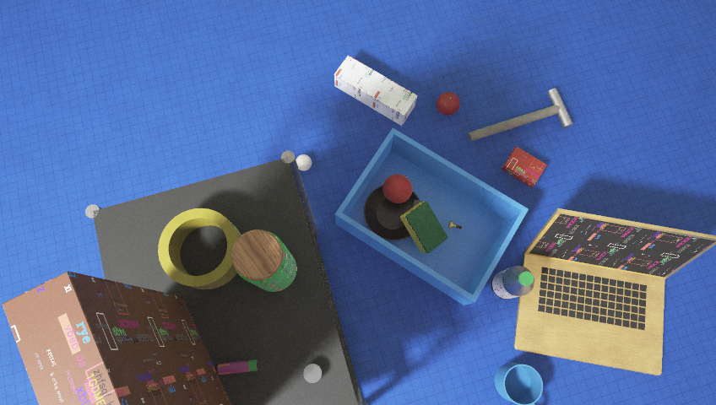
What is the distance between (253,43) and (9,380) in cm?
104.9

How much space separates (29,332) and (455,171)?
100.8cm

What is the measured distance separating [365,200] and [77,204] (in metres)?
0.74

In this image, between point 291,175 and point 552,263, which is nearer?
point 291,175

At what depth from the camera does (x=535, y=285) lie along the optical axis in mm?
1312

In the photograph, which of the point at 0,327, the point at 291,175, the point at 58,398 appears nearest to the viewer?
the point at 58,398

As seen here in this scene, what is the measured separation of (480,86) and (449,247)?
463 mm

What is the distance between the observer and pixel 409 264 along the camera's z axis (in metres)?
1.25

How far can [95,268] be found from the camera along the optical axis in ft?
4.33

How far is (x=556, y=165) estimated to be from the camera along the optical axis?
1402 millimetres

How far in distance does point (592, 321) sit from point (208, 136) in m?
1.09

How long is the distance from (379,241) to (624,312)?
0.64 m

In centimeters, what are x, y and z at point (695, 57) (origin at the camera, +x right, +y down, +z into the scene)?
(95.4, -40.9, 148.6)

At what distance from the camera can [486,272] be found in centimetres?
121.0

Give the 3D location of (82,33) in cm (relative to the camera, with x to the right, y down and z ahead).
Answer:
(-77.5, -47.6, 147.8)

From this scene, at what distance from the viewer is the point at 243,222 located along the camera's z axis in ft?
2.43

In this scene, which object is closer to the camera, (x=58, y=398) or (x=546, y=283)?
(x=58, y=398)

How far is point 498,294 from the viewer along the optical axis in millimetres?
1293

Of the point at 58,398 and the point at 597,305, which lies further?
the point at 597,305

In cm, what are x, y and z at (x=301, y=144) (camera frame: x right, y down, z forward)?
(-15.3, -15.5, 140.7)

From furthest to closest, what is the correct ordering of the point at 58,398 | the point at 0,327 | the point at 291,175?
the point at 0,327
the point at 291,175
the point at 58,398

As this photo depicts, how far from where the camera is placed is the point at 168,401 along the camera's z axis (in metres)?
0.49

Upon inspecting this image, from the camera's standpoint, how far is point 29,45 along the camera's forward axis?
1.47 meters
